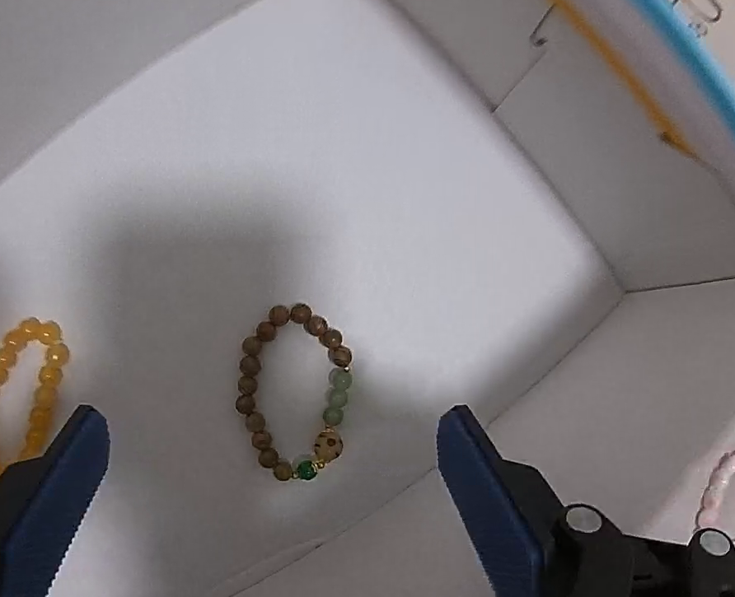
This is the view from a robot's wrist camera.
Ranking the point at column 328, row 343 and the point at column 639, row 592 by distance from the camera, which comes out farther? Reply in plain English.
Answer:
The point at column 328, row 343, I'd say.
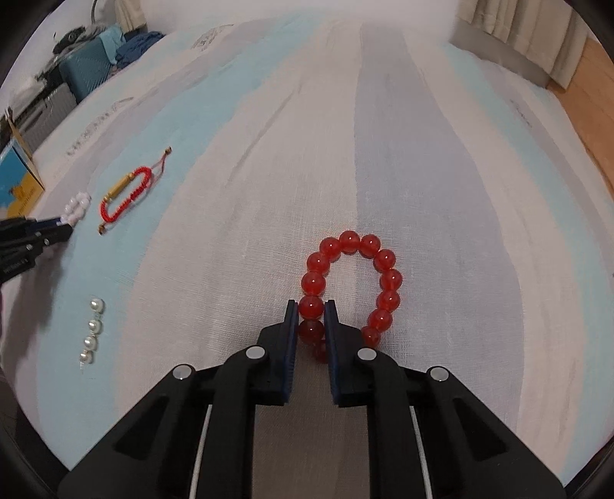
Ranking the point at column 271, row 251 and the point at column 220, row 181 by distance from the camera, which comes out farther? Reply in plain English.
Answer:
The point at column 220, row 181, I'd say.
